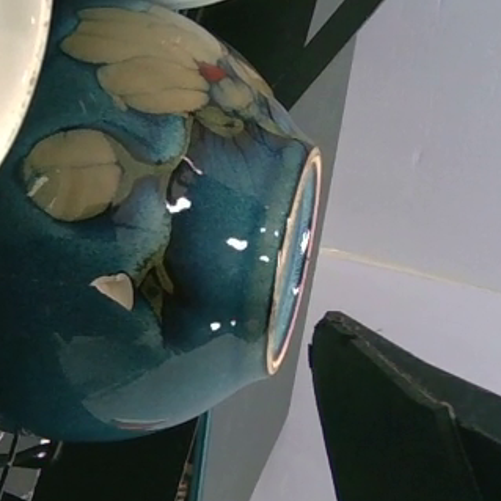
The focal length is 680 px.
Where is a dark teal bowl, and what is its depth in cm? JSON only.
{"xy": [120, 259], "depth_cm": 12.8}
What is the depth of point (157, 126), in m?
0.134
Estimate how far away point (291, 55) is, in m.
0.251
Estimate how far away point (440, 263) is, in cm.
73.3
